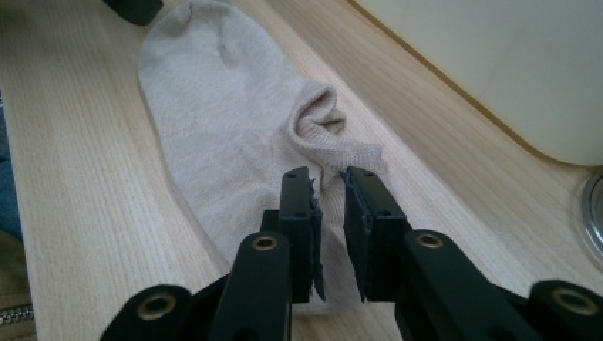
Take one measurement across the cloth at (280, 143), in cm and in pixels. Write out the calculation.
Real size ≈ 8.2 cm
Opposite edges: (195, 214), (336, 97)
Apparent size = sqrt((336 - 195)^2 + (214 - 97)^2) = 183 px
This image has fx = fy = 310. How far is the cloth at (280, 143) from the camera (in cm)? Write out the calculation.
Distance = focal length * real size / apparent size = 310 * 8.2 / 183 = 13.9 cm
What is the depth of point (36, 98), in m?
0.174
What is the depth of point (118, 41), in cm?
19.6
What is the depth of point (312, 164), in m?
0.128
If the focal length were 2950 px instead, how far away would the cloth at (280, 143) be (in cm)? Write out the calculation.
Distance = focal length * real size / apparent size = 2950 * 8.2 / 183 = 132.2 cm
